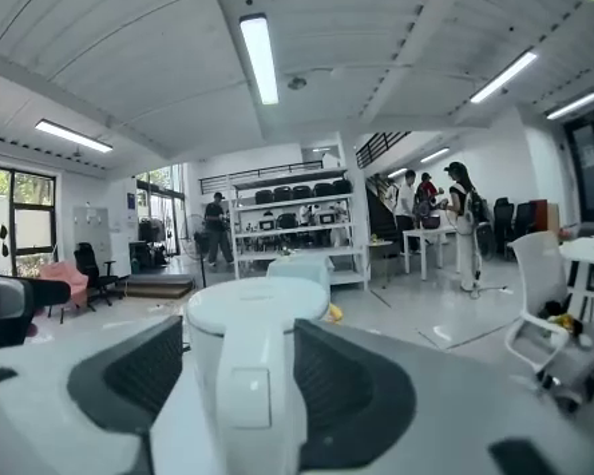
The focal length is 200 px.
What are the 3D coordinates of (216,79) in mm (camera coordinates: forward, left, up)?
(1759, 805, 1792)

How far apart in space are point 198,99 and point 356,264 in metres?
3.387

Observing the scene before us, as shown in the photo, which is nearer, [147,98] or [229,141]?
[147,98]

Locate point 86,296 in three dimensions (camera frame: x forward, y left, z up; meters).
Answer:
(2.009, 3.188, -1.038)

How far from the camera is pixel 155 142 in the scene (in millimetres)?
2702

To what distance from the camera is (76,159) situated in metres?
2.232

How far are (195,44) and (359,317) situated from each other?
317.1 cm

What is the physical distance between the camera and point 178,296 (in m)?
2.938

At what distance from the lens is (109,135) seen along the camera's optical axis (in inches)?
79.46

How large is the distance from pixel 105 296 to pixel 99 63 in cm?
364.3

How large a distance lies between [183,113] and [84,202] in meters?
2.986

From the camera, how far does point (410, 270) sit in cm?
362.8

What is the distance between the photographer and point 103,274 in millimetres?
2868

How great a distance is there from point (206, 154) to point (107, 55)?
242.7 cm

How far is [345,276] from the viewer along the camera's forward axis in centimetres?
323.0

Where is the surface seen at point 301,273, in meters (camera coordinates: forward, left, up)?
(2.200, -0.056, -0.387)

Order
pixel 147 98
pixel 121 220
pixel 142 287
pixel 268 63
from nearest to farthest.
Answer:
pixel 268 63, pixel 147 98, pixel 142 287, pixel 121 220

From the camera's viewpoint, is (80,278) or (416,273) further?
(416,273)

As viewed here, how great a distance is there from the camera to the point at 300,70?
6.364 feet

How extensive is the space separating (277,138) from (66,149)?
12.610 feet

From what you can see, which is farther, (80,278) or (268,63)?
(80,278)

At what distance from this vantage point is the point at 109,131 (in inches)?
69.67

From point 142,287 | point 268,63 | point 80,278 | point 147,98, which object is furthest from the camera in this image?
point 142,287
